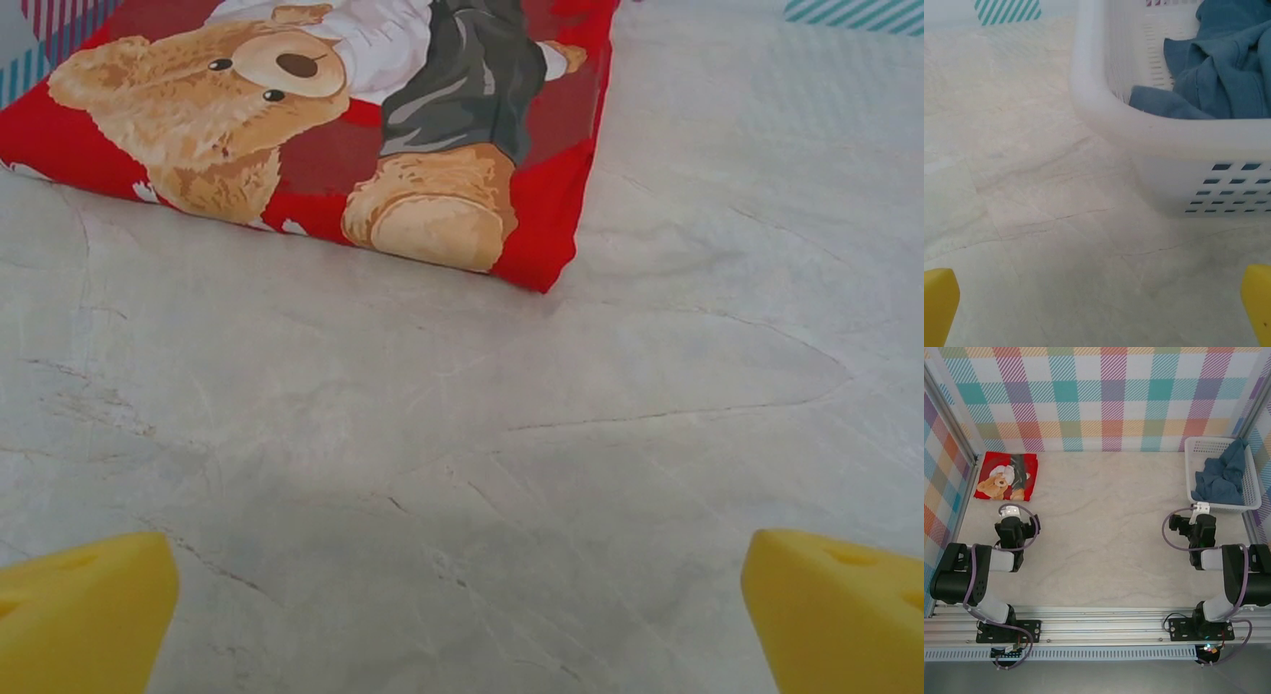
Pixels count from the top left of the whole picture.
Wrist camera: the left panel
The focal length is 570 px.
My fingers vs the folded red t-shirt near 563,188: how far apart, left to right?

0.040 metres right

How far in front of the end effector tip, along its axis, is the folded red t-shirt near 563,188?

0.145 metres

